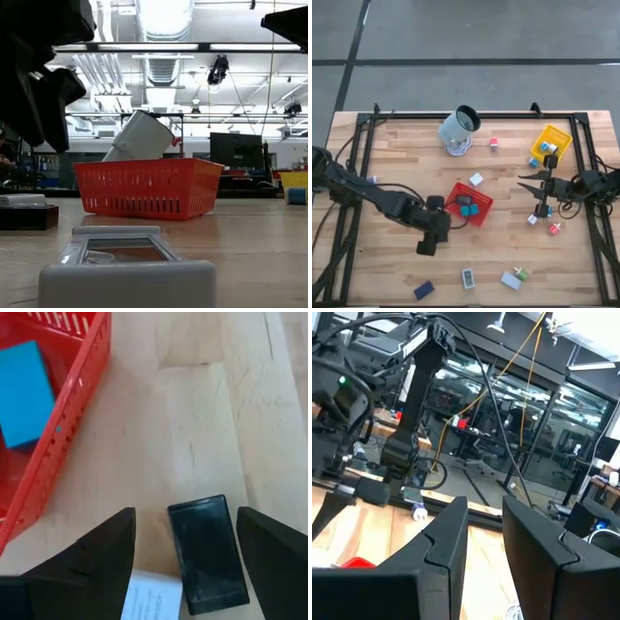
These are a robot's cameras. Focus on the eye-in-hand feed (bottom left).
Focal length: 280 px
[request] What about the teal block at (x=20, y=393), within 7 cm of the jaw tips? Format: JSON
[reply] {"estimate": false}
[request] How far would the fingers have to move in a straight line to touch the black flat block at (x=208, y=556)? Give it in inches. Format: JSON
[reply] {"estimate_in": 2.0}
